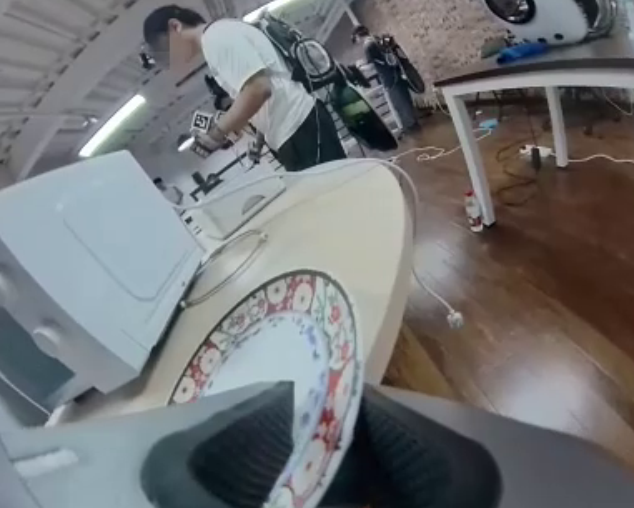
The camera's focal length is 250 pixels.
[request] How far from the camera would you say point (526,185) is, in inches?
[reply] About 44.4 in.
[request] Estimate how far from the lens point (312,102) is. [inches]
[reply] I'd estimate 34.7 in.
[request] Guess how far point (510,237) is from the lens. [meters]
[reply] Somewhere near 0.966 m.
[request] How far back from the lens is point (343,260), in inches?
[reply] 8.4 in.
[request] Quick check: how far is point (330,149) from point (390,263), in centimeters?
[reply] Around 88.2 cm, point to point.
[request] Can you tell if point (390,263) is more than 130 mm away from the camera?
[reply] Yes
